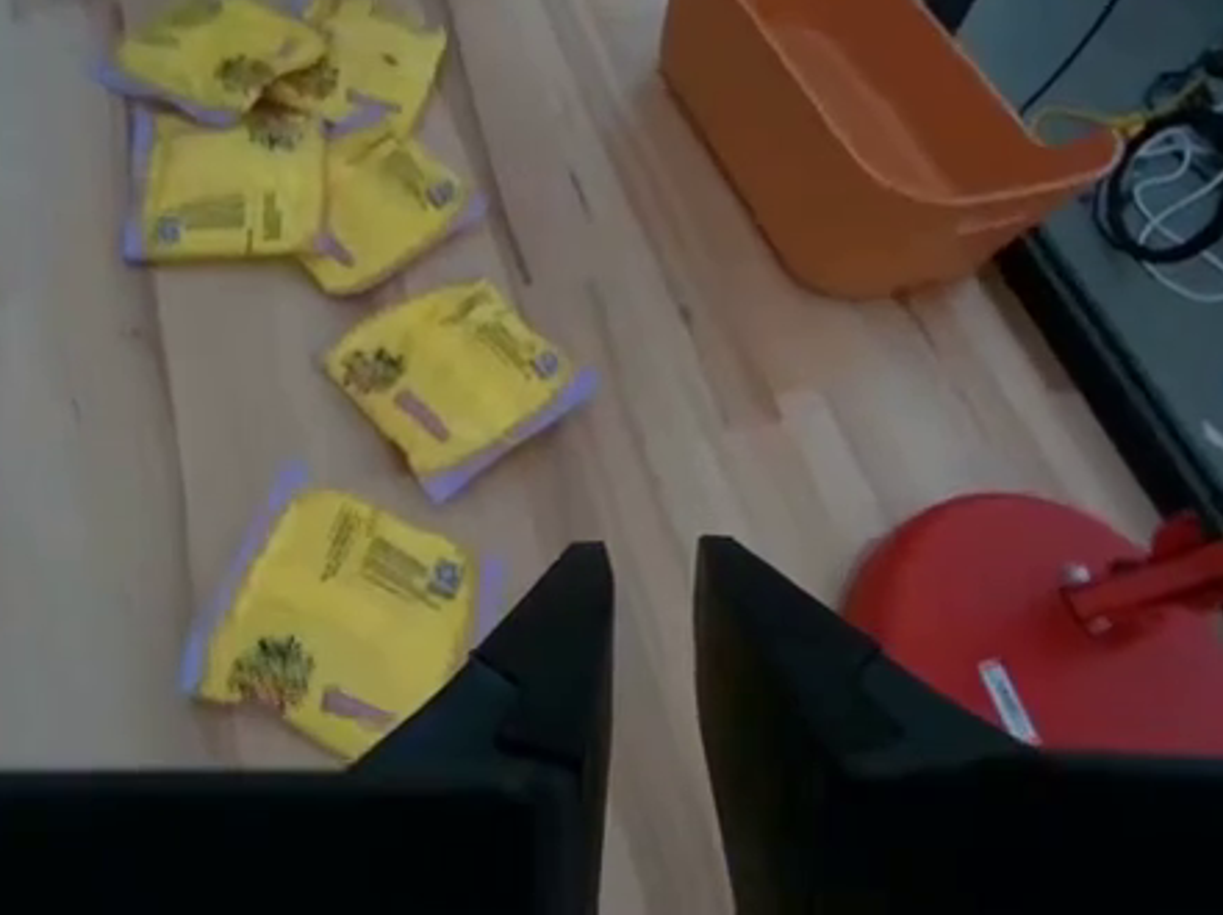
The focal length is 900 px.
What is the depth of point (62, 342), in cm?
32.2
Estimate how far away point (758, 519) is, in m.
0.344
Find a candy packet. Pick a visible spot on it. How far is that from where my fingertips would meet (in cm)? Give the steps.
Where the fingertips would meet: at (630, 573), depth ≈ 10.9 cm
Candy packet: at (231, 181), depth ≈ 35.8 cm
Ahead = object depth - fingertip depth = 35.8 - 10.9 = 24.9 cm
Right of the fingertips ≈ -13.5 cm
Down from the fingertips ≈ -11.4 cm
Distance = √(ahead² + right² + down²) = √(24.9² + (-13.5)² + (-11.4)²) = 30.5 cm
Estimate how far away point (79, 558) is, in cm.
28.5
